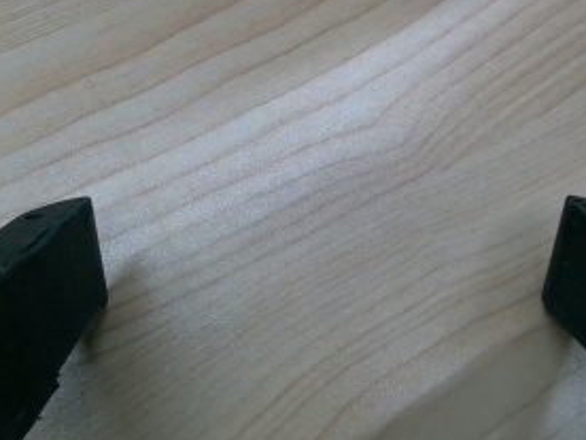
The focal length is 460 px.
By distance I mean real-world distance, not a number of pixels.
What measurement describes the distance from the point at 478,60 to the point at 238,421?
106 mm

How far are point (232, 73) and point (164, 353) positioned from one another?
0.232 feet

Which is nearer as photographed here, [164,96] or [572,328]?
[572,328]

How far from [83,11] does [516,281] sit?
0.130 m

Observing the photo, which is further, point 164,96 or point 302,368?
point 164,96

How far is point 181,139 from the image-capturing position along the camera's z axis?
11.1 centimetres

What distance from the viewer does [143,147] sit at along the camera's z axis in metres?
0.110

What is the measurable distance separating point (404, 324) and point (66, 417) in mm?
69

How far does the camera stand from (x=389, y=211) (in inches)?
4.12

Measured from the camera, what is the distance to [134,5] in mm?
128

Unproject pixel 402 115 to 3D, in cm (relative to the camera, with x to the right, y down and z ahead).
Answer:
(2.7, -2.6, 11.5)

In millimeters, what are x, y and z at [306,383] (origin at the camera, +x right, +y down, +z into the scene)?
(3, 32, 90)

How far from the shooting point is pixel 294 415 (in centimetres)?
8.8

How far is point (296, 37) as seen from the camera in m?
0.124

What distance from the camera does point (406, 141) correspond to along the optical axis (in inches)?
4.40

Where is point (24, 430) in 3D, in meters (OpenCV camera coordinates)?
(-0.037, 0.029, 0.062)

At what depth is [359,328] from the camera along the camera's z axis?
95mm

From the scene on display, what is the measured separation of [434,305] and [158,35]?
0.098 meters

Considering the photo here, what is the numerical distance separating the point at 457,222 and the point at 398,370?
0.118 ft

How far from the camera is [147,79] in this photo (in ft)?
0.386
